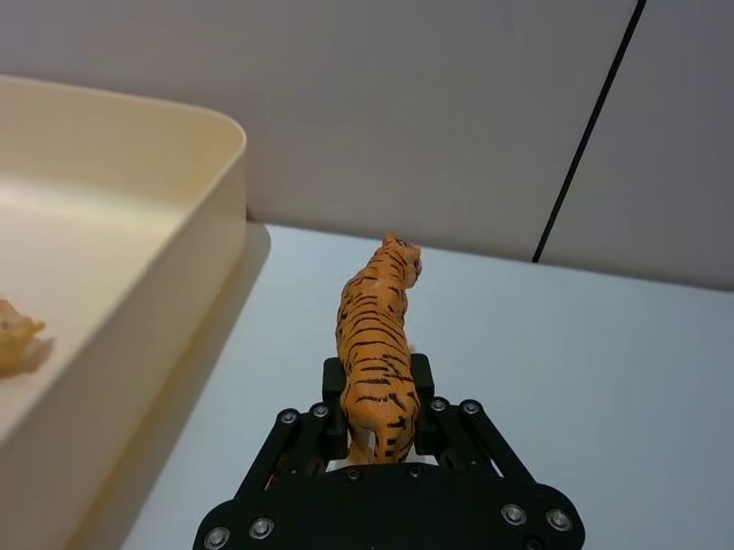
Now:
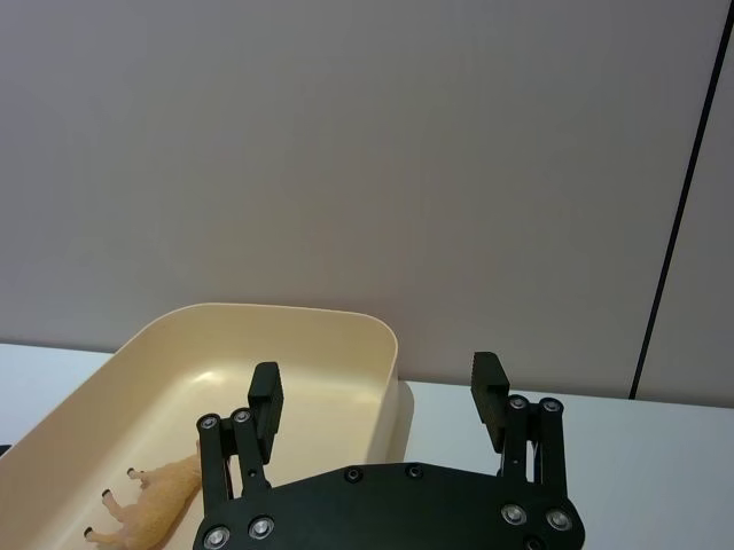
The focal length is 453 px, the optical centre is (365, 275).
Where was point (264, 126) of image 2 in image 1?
out of view
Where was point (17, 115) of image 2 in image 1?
out of view
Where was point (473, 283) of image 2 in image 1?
[363, 73]
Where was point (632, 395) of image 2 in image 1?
[536, 258]
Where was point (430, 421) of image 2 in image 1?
[288, 271]
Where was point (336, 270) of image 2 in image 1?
[164, 32]
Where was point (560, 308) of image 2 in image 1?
[473, 125]
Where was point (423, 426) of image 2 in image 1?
[277, 277]
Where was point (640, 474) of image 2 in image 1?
[537, 342]
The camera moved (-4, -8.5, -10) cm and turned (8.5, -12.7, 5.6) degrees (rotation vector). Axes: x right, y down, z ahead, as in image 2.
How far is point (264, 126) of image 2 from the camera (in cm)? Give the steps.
Match in image 1: out of view, so can't triangulate
Depth ≈ 33.3 cm
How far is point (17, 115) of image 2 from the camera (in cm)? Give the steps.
Match in image 1: out of view, so can't triangulate
Depth ≈ 38.1 cm
